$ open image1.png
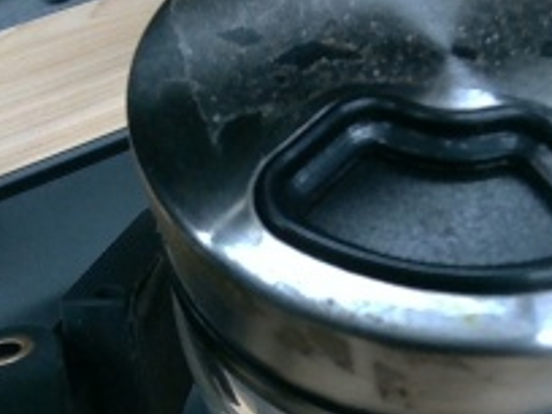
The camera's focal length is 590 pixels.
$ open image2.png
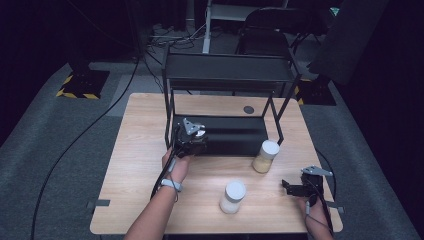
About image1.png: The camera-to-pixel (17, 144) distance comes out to thirty centimetres.
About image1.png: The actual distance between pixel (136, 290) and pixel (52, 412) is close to two centimetres.
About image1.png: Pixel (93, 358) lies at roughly eight centimetres from the camera.
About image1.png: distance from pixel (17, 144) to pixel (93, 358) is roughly twenty-five centimetres
